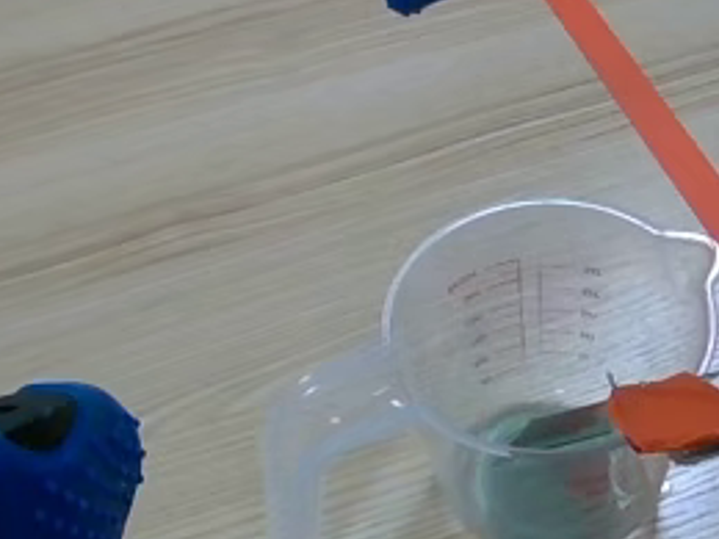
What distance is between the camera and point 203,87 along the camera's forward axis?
1.727 feet

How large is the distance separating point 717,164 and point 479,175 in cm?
10.1

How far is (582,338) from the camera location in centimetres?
35.7

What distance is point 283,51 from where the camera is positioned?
1.764 feet

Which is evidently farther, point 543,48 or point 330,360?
point 543,48

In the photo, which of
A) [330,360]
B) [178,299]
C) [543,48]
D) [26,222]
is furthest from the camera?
[543,48]

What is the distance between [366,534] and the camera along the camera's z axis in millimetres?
359

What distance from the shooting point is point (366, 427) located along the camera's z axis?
0.304 metres

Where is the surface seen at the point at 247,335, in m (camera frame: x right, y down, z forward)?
(-0.042, 0.026, 0.423)

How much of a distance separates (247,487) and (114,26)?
0.926 ft

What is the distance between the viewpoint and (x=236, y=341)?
1.384 feet

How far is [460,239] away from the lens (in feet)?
1.085

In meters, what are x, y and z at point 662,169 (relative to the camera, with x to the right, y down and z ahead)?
(0.128, -0.042, 0.455)

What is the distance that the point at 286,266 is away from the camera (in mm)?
445

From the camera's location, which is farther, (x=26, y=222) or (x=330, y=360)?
(x=26, y=222)

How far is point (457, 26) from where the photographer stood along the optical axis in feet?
1.759

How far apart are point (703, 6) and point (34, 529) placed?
49.3 centimetres

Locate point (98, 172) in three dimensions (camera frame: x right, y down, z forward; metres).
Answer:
(-0.112, -0.041, 0.495)

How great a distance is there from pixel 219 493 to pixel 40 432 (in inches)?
11.18

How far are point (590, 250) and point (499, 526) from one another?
0.299ft

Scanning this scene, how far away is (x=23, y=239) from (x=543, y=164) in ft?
0.721

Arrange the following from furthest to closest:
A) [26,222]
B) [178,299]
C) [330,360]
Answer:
[26,222], [178,299], [330,360]
